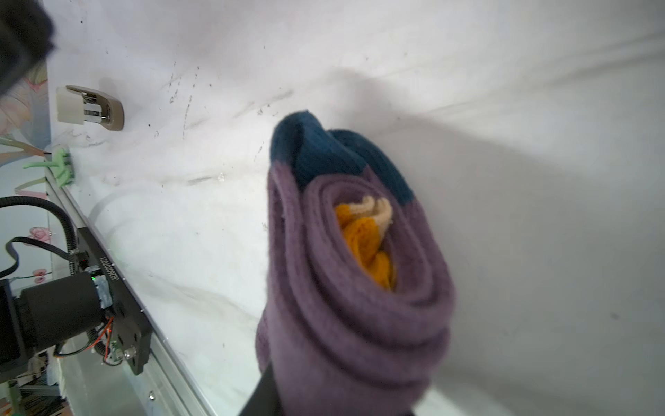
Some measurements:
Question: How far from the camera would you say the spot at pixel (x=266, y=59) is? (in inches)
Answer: It's about 4.6 in away.

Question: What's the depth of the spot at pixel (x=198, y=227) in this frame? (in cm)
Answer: The camera is 16.7 cm from the spot at pixel (x=198, y=227).

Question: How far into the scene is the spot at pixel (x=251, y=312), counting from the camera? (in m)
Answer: Estimated at 0.146 m.

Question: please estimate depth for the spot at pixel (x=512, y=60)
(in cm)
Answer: Roughly 6.8 cm from the viewpoint.

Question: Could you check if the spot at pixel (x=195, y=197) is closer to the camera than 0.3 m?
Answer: Yes.

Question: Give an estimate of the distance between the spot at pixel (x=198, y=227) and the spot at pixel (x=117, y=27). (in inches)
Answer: approx 7.5 in

